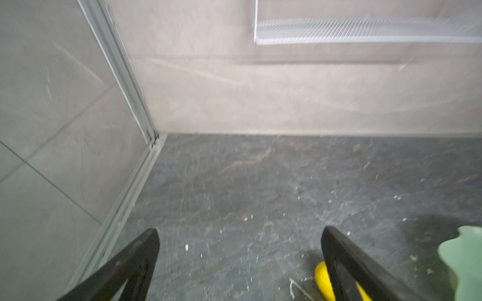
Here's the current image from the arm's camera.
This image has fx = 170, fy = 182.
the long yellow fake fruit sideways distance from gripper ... Right by 13.1 cm
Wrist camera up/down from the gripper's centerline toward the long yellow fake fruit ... Down
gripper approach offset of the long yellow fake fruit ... 8.7 cm
